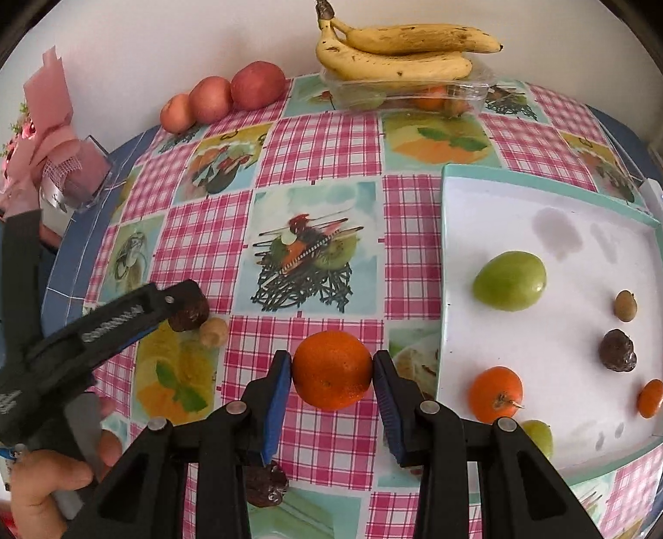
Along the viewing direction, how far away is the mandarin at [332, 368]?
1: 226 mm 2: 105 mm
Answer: 2
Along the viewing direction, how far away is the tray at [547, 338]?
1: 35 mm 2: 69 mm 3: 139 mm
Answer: 3
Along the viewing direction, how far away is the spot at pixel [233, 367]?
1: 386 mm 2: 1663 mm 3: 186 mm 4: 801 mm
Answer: 3
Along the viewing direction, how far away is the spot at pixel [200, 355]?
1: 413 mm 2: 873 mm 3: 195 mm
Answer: 3
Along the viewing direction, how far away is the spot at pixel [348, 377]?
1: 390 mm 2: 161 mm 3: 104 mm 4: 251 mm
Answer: 3
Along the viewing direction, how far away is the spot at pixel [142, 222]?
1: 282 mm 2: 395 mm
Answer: 1
